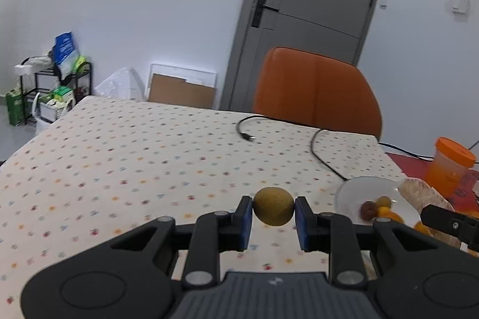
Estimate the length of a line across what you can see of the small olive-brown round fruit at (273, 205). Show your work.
Physical size ≈ 2.2 cm
Edges: (273, 187), (273, 226)
Size in pixels = 226 − 187 = 39 px
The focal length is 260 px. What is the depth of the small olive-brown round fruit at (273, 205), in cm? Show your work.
Distance from the camera = focal length × physical size ÷ size in pixels = 260 × 2.2 ÷ 39 = 14.7 cm
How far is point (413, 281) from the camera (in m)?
0.054
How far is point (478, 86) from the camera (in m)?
0.774
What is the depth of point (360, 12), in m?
1.593
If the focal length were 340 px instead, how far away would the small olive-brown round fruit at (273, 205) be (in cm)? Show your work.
Distance from the camera = focal length × physical size ÷ size in pixels = 340 × 2.2 ÷ 39 = 19.2 cm
